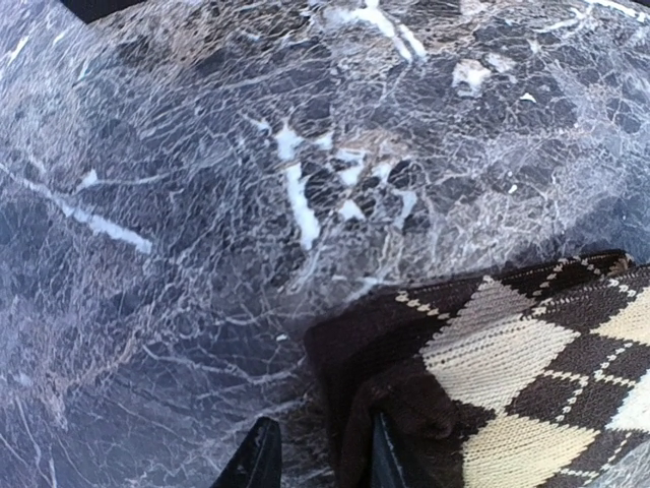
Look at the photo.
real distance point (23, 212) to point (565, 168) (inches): 8.5
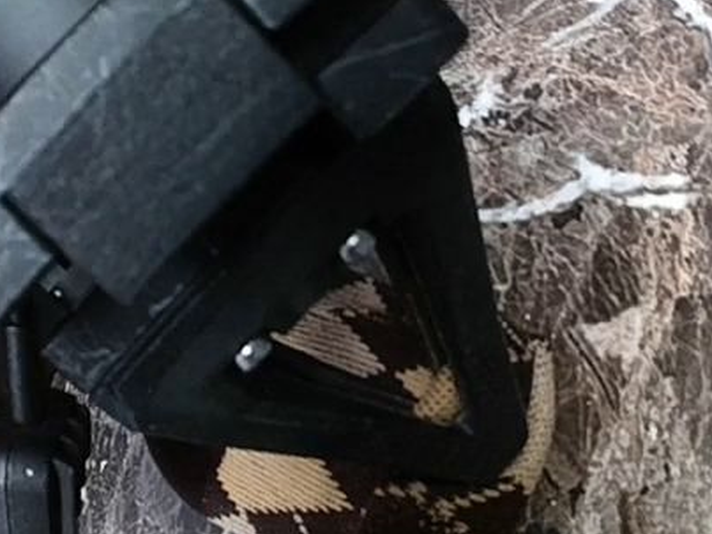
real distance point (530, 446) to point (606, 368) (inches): 1.0
